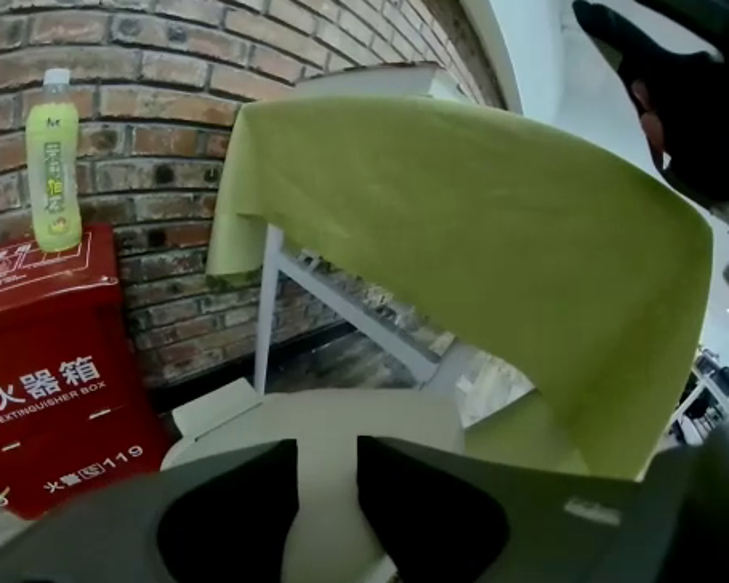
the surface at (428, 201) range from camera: 208 mm
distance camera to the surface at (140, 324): 367 mm
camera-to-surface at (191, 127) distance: 307 mm
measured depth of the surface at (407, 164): 211 mm
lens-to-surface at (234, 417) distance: 221 mm
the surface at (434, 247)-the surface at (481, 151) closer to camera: the surface at (481, 151)
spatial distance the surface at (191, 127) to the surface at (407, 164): 371 mm
